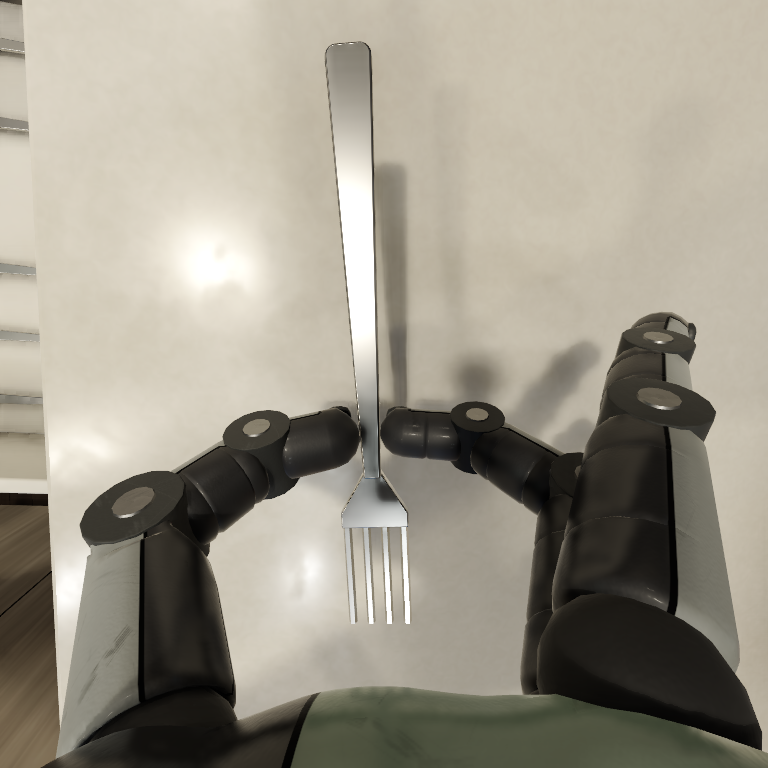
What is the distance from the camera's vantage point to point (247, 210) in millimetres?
166

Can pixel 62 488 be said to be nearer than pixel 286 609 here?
Yes

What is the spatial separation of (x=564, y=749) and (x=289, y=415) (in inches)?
6.60

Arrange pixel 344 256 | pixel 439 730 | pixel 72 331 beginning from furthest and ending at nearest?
pixel 72 331 > pixel 344 256 > pixel 439 730

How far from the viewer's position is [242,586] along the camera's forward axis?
196 millimetres

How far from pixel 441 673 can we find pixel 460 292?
0.222 meters

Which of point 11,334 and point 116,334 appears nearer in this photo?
point 116,334

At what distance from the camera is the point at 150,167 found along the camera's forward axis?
0.159 metres

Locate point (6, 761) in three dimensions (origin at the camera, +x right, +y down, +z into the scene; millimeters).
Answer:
(-438, 438, 428)

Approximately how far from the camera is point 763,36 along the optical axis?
0.181 m

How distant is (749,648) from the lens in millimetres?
247

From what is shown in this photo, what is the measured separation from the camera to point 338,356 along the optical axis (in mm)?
182

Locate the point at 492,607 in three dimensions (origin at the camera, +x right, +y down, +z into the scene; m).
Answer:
(0.064, 0.131, 0.217)

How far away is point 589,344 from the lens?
0.646ft

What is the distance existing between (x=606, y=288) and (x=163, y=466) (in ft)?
0.794

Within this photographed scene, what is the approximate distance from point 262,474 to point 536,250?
166 mm

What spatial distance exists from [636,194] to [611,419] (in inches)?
6.97

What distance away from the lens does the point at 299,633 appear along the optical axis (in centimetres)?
20.5

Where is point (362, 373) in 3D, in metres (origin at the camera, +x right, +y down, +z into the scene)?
(-0.007, -0.003, 0.121)

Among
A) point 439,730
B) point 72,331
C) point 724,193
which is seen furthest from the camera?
point 724,193

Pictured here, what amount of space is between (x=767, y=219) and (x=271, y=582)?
1.079 ft

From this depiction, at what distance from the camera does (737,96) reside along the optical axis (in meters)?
0.184

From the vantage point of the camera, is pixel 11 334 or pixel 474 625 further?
pixel 11 334
